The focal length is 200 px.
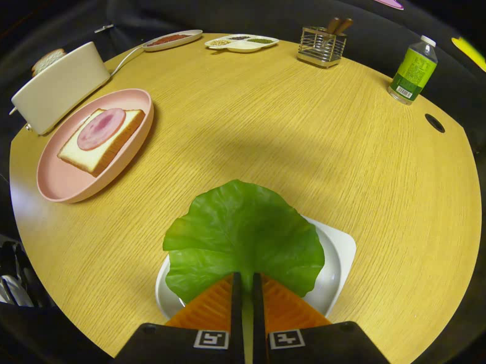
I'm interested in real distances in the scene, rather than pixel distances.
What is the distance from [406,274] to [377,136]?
203mm

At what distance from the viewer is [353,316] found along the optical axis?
0.399 ft

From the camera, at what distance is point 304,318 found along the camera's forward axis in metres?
0.076

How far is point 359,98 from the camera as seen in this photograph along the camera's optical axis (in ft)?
0.904

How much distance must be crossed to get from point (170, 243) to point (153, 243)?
43mm

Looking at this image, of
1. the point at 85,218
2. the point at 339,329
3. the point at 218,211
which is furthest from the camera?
the point at 85,218

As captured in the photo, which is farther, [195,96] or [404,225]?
[195,96]

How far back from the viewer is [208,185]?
200 millimetres

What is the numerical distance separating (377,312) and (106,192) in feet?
1.076

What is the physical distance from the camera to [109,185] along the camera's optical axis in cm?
20.5

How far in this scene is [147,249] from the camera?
0.167 metres

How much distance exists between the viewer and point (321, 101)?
26.8cm

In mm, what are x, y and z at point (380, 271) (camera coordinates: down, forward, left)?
(95, 141, -132)

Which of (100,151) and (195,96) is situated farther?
(195,96)

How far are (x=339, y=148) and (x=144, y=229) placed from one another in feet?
0.775

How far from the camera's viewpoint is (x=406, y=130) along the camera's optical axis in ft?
0.772

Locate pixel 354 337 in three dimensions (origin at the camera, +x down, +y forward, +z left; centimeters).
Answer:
(7.1, 4.7, -4.5)
